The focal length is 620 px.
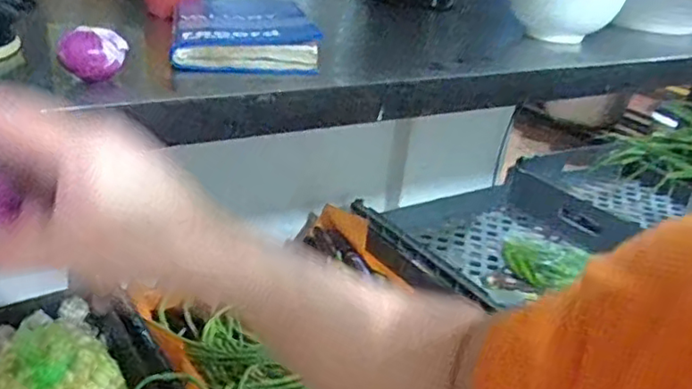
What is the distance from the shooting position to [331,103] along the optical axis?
0.54 meters

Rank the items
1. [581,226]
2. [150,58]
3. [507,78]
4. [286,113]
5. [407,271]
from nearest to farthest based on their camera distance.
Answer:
[286,113]
[507,78]
[150,58]
[407,271]
[581,226]

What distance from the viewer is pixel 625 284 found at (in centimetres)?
25.0

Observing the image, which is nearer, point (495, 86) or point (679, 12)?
point (495, 86)

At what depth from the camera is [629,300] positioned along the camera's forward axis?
242mm

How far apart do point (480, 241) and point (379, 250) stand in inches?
16.14

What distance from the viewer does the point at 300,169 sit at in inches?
64.86

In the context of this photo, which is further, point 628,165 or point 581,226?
point 628,165

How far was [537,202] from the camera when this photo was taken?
5.659 feet

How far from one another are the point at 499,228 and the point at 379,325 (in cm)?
132.1

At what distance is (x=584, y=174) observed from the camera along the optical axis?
1956mm

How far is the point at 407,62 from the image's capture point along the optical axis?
3.551ft

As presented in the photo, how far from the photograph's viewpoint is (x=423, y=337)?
0.38 meters

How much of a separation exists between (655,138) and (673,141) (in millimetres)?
47

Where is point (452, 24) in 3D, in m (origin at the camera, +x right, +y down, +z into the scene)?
(0.161, -0.260, 0.963)

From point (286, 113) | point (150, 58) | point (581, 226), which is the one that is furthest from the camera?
point (581, 226)

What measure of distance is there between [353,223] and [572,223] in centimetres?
67.1

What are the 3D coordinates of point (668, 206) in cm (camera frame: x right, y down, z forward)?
(93.4, 3.6, 186.4)

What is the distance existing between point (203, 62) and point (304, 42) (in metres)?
0.09

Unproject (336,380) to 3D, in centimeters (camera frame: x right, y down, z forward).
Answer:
(-0.6, 11.0, 36.7)

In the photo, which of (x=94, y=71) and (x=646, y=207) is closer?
(x=94, y=71)

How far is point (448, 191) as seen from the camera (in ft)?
5.68

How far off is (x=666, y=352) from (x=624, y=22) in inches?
31.12
